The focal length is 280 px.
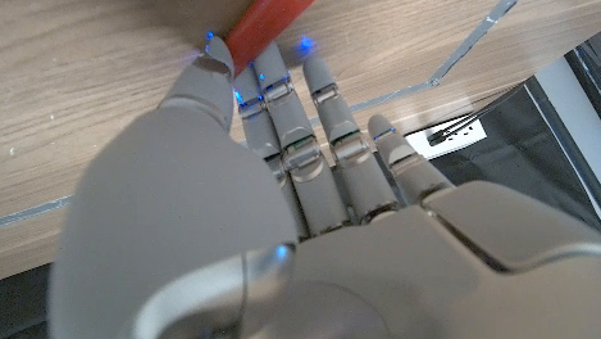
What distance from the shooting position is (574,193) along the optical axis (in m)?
0.55

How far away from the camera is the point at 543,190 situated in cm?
55.0

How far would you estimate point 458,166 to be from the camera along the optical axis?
0.54 metres

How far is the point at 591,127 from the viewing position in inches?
62.00

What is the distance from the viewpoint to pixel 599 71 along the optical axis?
146.1 centimetres

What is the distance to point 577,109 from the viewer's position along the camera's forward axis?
1.59 metres
